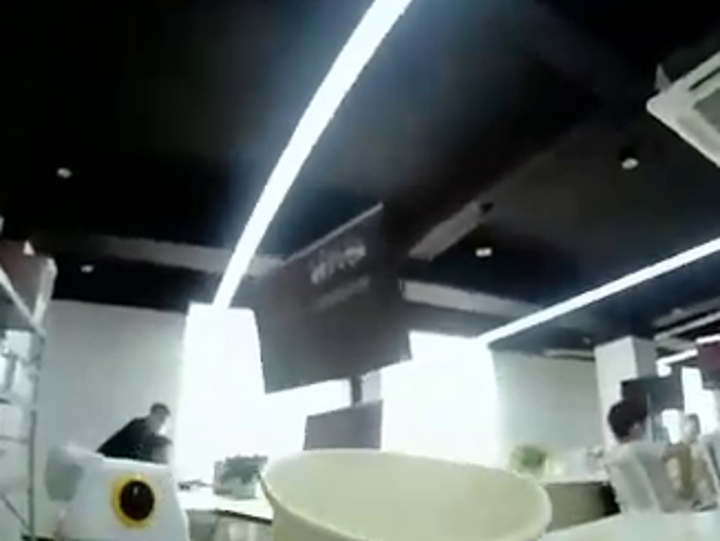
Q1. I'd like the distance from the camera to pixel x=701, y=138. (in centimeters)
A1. around 211.9 cm

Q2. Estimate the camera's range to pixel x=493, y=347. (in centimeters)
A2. around 609.6 cm

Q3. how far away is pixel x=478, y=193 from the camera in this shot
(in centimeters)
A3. around 370.2 cm

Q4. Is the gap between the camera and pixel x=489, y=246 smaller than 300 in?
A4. yep

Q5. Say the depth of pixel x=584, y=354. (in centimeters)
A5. around 629.8 cm

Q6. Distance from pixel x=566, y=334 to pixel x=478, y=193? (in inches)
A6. around 128.9 in

